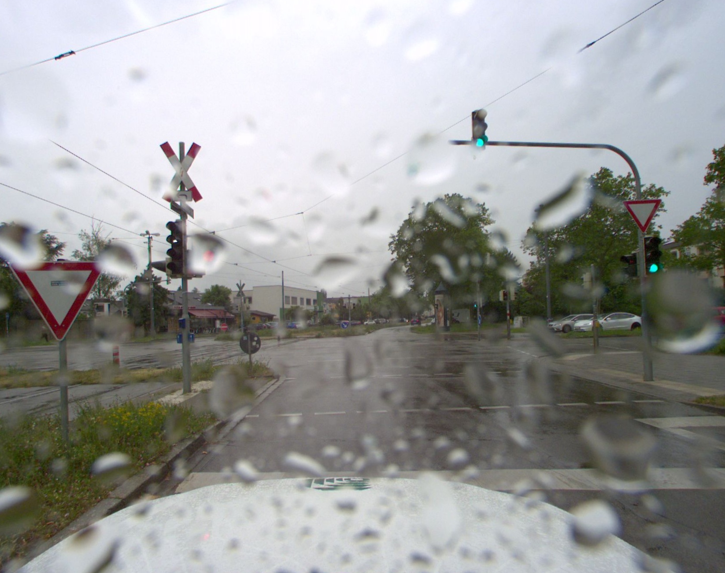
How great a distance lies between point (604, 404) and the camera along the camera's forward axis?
7378 millimetres

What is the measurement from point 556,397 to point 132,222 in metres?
8.93

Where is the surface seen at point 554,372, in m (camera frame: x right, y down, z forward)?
(4.89, 2.22, 11.34)

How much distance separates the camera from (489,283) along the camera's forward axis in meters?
53.8

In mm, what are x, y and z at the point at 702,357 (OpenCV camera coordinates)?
(9626, 2040, 12921)

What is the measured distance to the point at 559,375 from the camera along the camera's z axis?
1075cm

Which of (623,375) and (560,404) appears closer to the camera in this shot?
(560,404)

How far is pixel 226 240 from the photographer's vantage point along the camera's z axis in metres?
9.22

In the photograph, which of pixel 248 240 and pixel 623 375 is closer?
pixel 248 240

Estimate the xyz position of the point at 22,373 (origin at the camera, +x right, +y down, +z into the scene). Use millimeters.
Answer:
(-10579, 2640, 12278)

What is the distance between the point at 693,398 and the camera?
7.61 m

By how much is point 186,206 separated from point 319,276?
3199 cm

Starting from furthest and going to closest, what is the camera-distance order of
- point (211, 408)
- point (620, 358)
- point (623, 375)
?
point (620, 358) > point (623, 375) > point (211, 408)

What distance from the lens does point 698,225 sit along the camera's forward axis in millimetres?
41826

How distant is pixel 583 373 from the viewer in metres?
11.0

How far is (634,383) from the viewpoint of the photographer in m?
9.55

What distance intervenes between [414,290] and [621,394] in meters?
51.2

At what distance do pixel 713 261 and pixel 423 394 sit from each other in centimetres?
4602

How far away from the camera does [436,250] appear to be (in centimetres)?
5035

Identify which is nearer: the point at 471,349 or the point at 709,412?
the point at 709,412

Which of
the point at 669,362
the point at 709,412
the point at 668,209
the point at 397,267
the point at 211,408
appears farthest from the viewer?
the point at 397,267

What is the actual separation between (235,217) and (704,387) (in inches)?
389

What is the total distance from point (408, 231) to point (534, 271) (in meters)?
14.3
